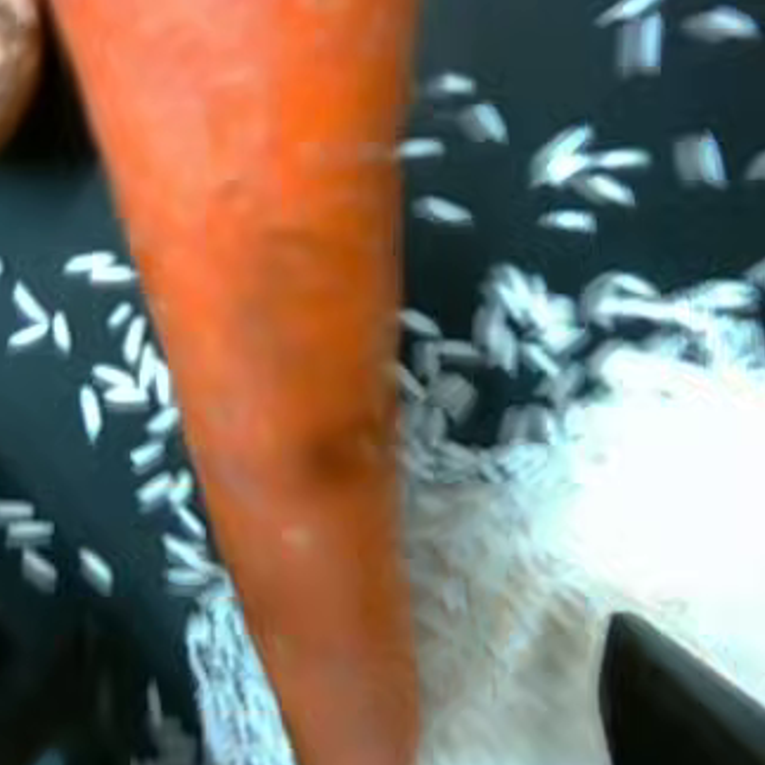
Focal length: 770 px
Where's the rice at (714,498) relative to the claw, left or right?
Right.
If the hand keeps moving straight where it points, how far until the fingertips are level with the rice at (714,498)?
About 1.2 in.
